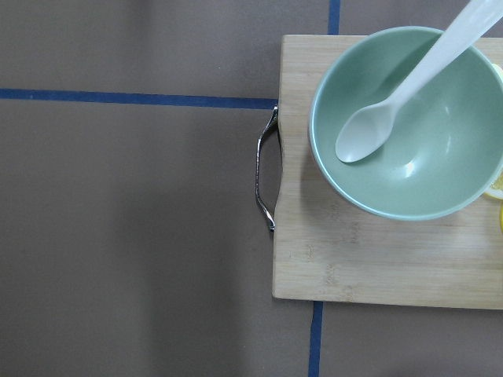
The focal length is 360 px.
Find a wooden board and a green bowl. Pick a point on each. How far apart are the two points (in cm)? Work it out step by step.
Wooden board: at (339, 253), depth ≈ 32.7 cm
Green bowl: at (441, 157), depth ≈ 29.2 cm
Gap across the image ≈ 11.1 cm
Depth gap = 32.7 - 29.2 = 3.5 cm
Straight-line distance = √(gap across the image² + depth gap²) = √(11.1² + 3.5²) = 11.6 cm
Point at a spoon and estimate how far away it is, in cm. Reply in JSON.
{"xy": [367, 129], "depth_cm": 29.1}
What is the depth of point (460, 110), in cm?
28.3
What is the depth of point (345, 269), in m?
0.328
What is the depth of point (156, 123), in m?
0.351
